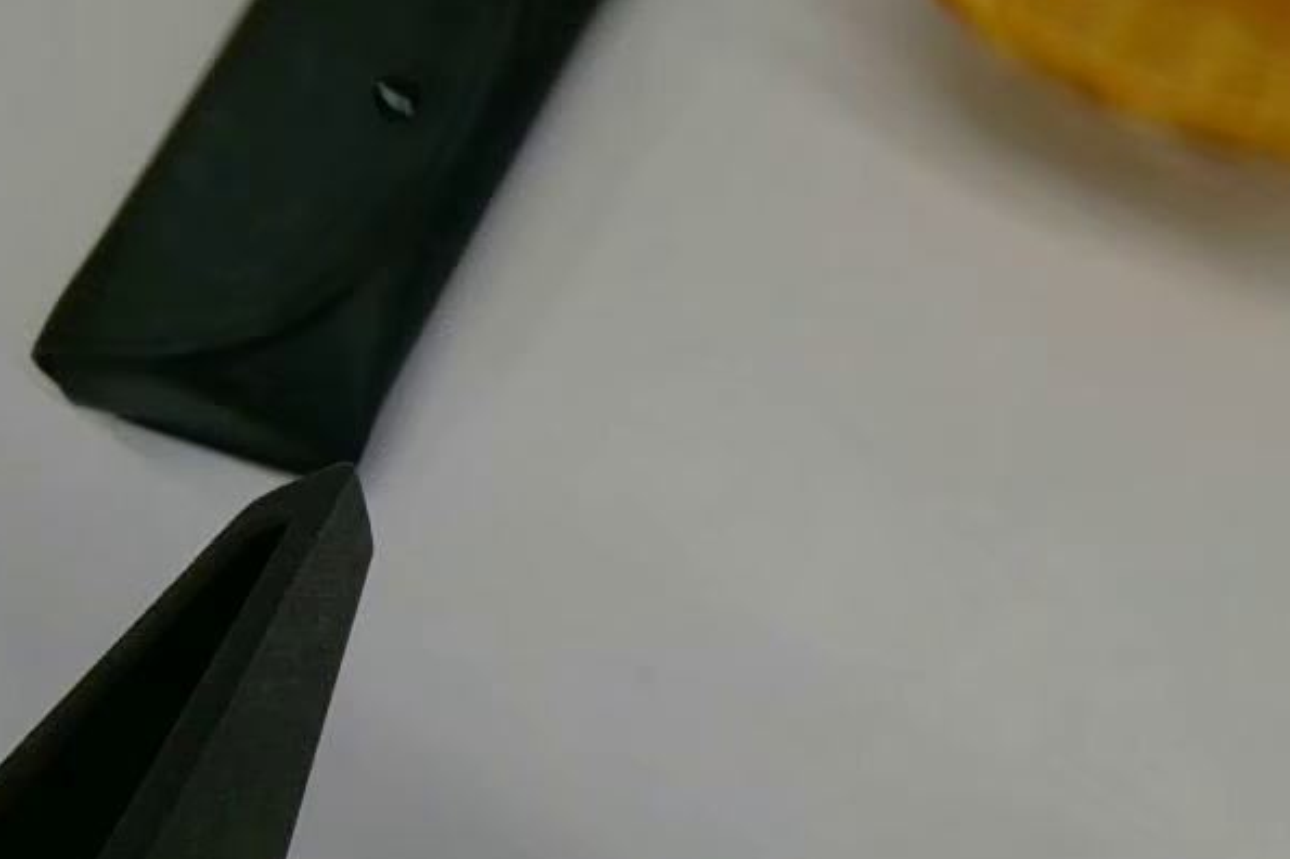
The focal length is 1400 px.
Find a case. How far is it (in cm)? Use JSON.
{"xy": [337, 148], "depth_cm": 31.7}
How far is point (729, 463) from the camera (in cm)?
31.9
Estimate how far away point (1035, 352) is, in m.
0.320
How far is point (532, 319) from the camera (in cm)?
33.3
